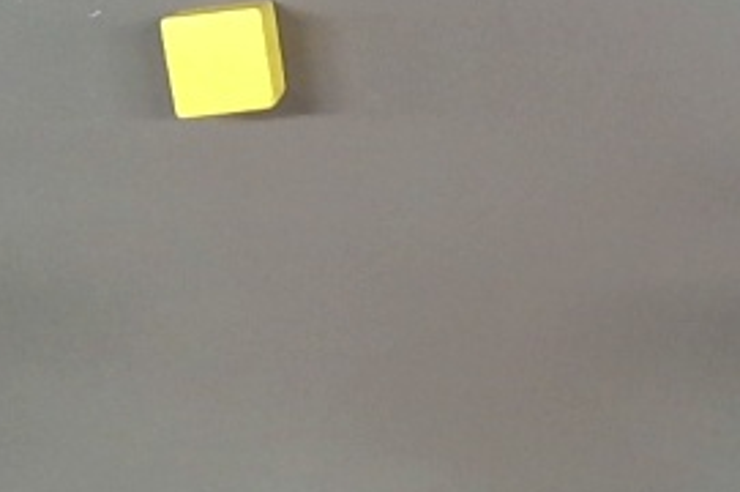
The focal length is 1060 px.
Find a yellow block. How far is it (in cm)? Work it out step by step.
Pixel: (222, 50)
Opposite edges: (168, 67), (279, 53)
Apparent size = √((279 − 168)² + (67 − 53)²) = 112 px
Real size ≈ 5.5 cm
Distance from the camera = focal length × real size / apparent size = 1060 × 5.5 / 112 = 52.1 cm
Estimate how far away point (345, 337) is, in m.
0.597
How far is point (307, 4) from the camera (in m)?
0.554
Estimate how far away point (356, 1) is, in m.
0.554
